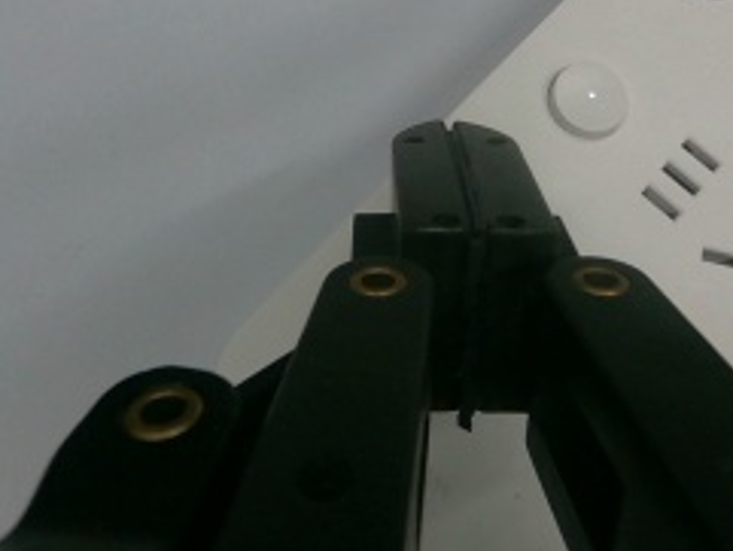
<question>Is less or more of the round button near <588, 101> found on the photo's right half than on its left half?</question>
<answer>More</answer>
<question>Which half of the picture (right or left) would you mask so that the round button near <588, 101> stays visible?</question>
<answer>Left</answer>
